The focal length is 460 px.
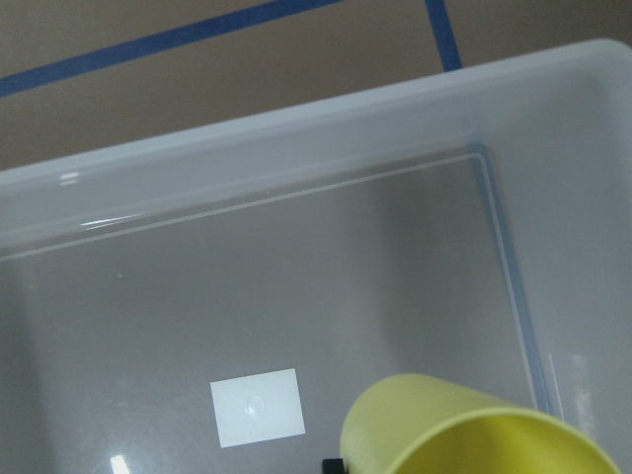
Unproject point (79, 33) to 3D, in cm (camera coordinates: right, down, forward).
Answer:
(-12.5, -10.9, 24.2)

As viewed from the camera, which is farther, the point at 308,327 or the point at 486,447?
the point at 308,327

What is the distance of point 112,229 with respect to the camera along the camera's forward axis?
0.792 ft

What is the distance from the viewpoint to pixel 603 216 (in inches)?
6.59

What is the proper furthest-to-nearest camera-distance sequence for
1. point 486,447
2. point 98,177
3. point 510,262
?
point 510,262
point 486,447
point 98,177

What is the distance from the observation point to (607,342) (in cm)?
19.0

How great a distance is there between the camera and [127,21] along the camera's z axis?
0.795ft

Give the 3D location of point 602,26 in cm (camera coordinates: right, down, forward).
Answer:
(15.3, -11.4, 24.3)

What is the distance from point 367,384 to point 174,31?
0.213 metres

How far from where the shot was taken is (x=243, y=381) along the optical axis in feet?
0.791

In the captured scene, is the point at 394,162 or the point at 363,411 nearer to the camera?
the point at 363,411

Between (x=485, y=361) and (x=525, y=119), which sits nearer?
(x=525, y=119)

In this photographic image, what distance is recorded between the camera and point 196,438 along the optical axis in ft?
0.789

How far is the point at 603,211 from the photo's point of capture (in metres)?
0.167

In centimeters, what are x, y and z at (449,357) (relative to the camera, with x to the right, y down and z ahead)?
(7.0, 6.2, 24.1)

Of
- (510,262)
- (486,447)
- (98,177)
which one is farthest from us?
(510,262)

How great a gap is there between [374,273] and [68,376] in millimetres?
170

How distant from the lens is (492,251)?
24.1 centimetres

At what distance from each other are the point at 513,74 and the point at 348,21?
0.126m

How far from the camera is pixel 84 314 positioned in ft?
0.793

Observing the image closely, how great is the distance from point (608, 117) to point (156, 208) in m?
0.204

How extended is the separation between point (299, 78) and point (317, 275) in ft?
0.342

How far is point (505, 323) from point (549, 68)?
139 millimetres
